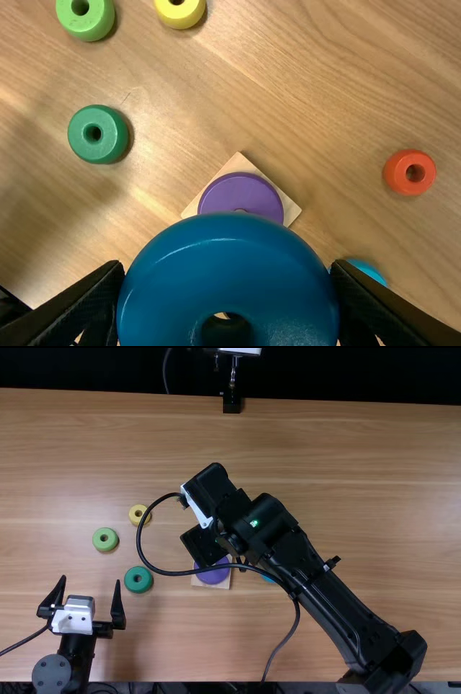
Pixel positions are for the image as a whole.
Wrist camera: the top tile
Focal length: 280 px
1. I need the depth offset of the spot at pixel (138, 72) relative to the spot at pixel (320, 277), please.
20.2 cm
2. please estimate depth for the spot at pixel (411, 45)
26.1 cm
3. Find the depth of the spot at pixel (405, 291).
28.2 cm
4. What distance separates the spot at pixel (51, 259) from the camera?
30.3 cm
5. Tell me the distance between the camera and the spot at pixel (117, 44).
28.0 cm
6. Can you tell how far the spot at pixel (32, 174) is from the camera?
29.6 cm
